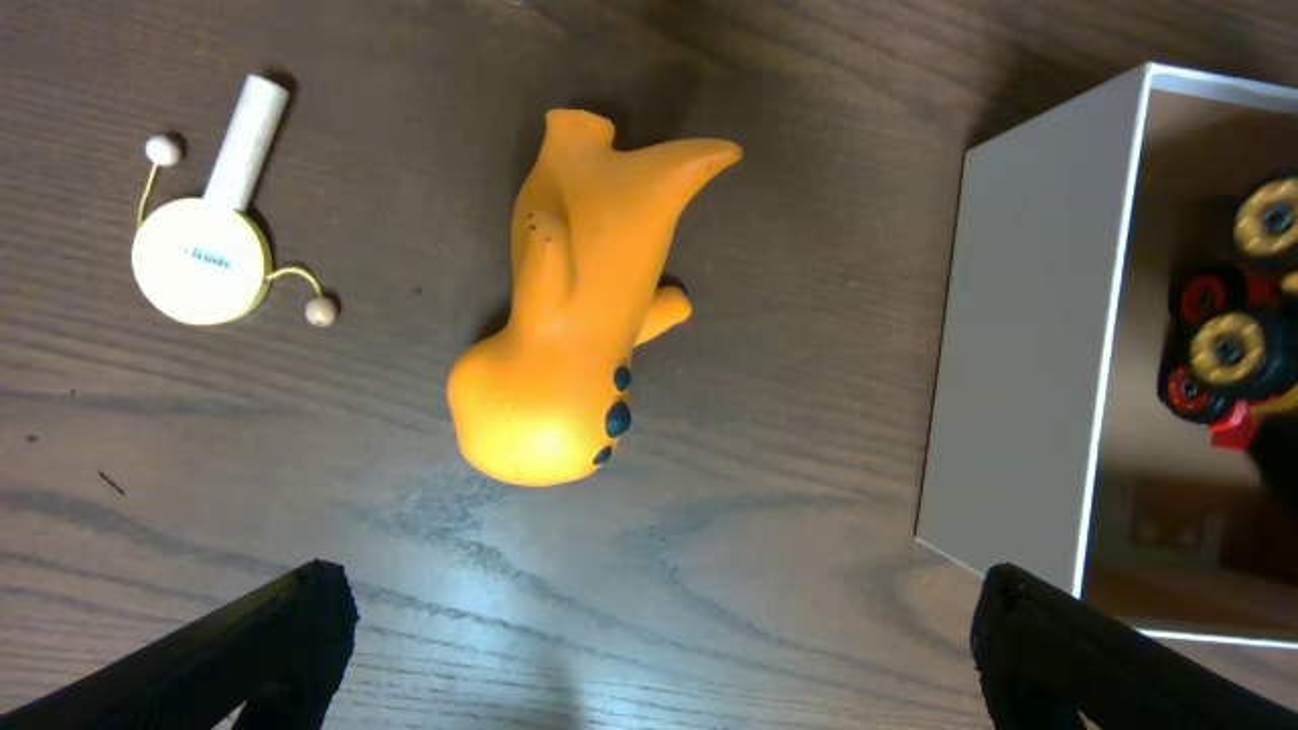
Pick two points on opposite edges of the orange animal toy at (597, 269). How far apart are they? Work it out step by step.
True size ≈ 12.8 cm
Opposite edges: (518, 484), (642, 151)
Size in pixels = √((642 − 518)² + (484 − 151)²) = 355 px
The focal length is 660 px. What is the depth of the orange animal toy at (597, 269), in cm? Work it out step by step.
Depth = focal length × true size ÷ size in pixels = 660 × 12.8 ÷ 355 = 23.8 cm
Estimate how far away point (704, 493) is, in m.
0.30
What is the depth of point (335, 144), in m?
0.28
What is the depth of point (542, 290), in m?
0.22
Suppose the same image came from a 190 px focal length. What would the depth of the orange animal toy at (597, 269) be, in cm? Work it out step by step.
Depth = focal length × true size ÷ size in pixels = 190 × 12.8 ÷ 355 = 6.9 cm
